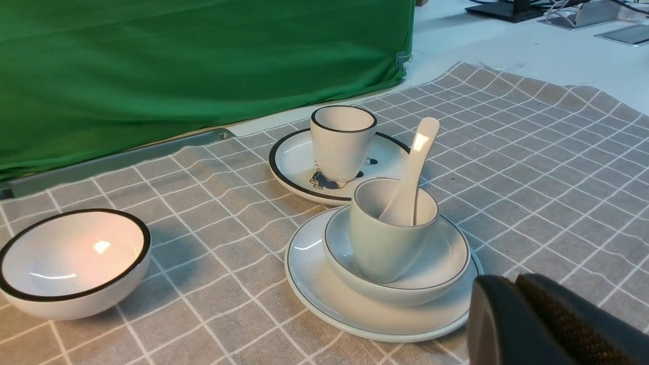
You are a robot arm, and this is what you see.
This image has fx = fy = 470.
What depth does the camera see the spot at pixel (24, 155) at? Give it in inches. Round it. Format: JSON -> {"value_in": 22}
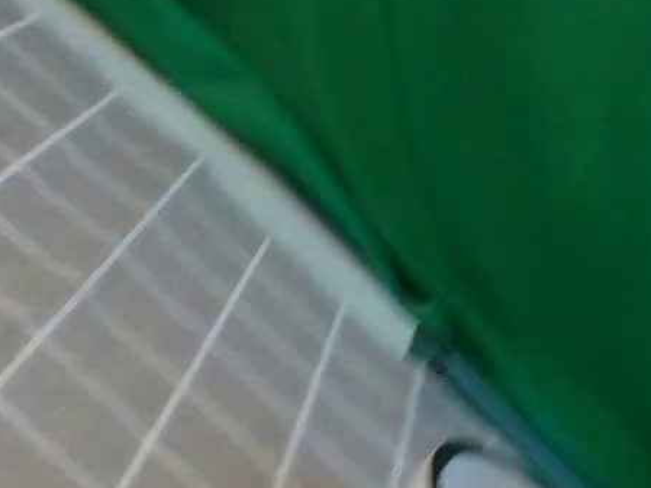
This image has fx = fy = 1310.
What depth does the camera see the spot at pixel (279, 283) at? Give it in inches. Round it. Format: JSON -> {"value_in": 23}
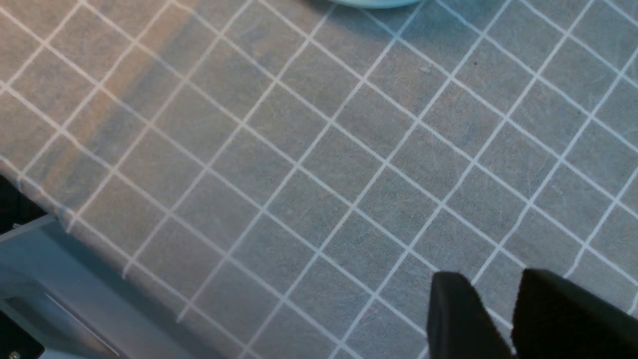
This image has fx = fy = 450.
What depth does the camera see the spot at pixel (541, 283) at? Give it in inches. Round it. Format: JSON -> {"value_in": 4}
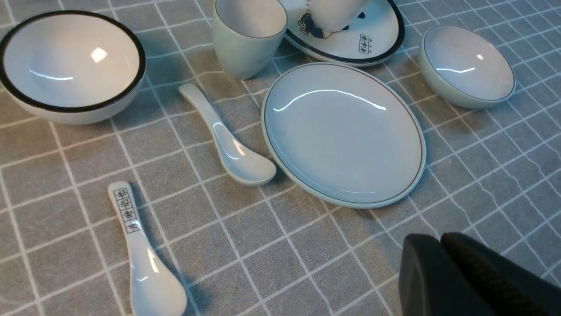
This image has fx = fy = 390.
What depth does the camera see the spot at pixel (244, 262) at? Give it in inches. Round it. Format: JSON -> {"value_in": 13}
